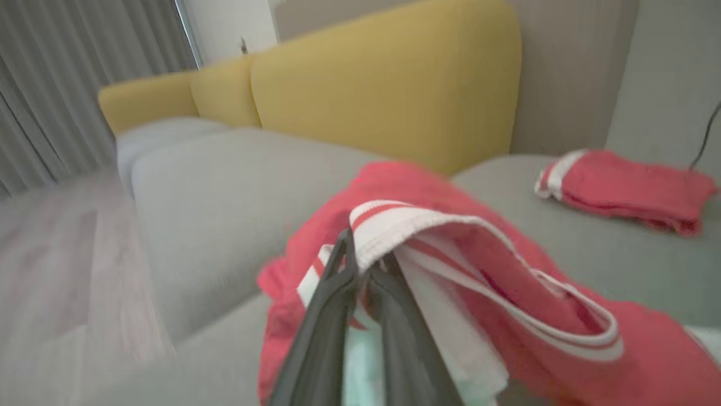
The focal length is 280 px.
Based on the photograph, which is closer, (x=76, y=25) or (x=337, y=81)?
(x=337, y=81)

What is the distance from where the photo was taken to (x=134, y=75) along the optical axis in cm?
250.5

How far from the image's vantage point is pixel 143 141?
1634mm

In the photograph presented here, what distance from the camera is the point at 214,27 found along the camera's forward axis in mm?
2142

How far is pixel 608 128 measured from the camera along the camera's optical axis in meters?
0.69

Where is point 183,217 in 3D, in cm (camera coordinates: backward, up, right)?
(-54.3, -0.5, -35.3)

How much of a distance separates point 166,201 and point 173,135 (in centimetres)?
131.4

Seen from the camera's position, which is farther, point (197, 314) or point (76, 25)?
point (76, 25)

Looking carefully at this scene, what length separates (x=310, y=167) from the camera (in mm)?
680

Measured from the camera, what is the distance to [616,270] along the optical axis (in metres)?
0.24

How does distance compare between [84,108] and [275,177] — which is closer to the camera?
[275,177]

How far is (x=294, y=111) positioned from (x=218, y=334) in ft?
3.31

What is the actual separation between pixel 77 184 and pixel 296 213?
3045mm

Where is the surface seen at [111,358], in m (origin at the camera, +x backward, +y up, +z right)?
(-0.693, -0.378, -0.659)

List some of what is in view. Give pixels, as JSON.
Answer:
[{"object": "garment", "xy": [462, 293]}]

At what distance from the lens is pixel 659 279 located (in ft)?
0.74

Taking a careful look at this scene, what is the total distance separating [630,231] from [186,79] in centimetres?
270.0

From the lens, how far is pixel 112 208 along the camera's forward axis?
1647 mm
